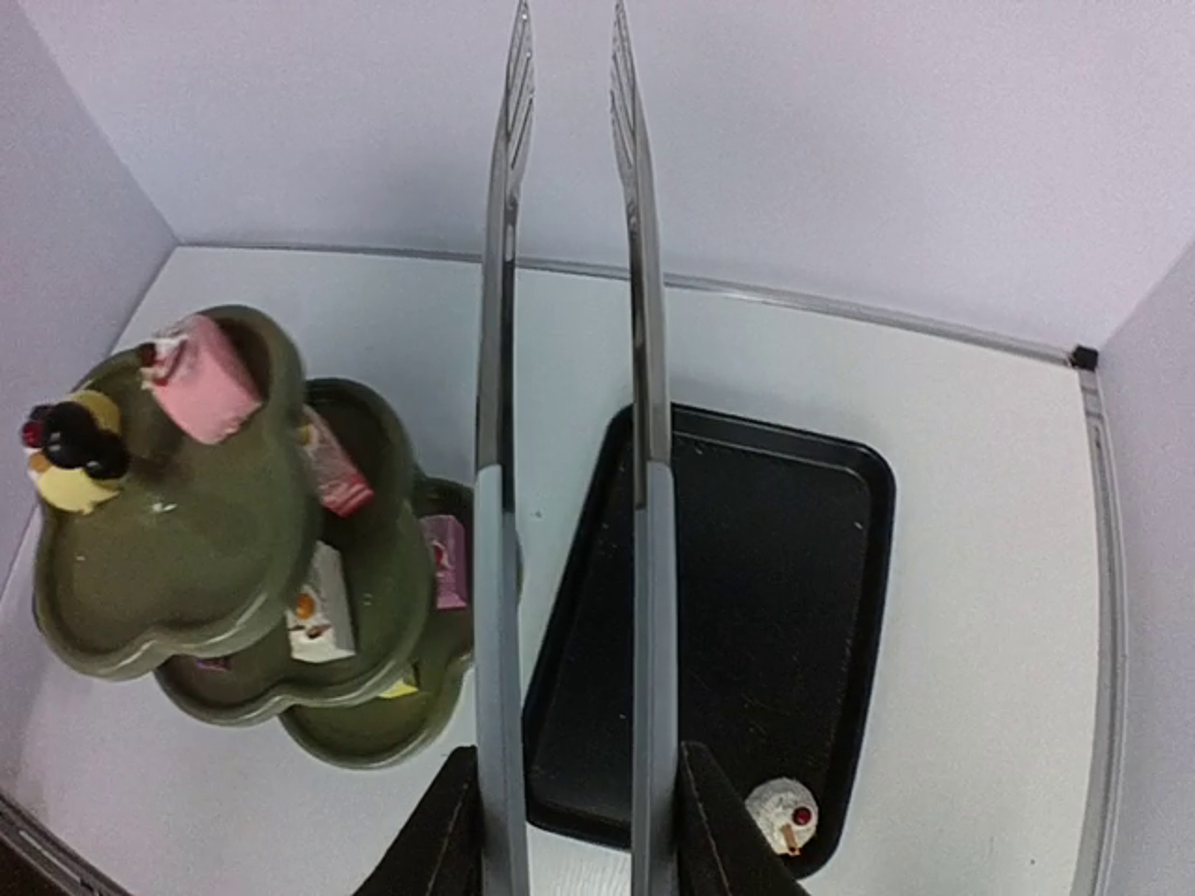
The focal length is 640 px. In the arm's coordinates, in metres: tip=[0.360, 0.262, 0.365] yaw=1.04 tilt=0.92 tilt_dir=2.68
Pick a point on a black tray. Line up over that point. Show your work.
Black tray: at (781, 508)
Where the gripper would land: (629, 750)
Offset right in the image ≈ 0.128 m
Offset up in the image ≈ 0.179 m
Image right, in the arm's axes = (cos(yaw), sin(yaw)) = (cos(1.04), sin(1.04)) = (0.506, 0.862)
Image up, in the arm's axes = (-sin(yaw), cos(yaw)) = (-0.862, 0.506)
Move = offset right · image right + offset up · image up = 0.128 · (0.506, 0.862) + 0.179 · (-0.862, 0.506) = (-0.090, 0.201) m
New position = tip + move = (0.360, 0.262) + (-0.090, 0.201) = (0.270, 0.463) m
Length of the move = √((-0.090)² + 0.201²) = 0.220 m
Lined up already (within 0.02 m)? 0.220 ≥ 0.02, so no
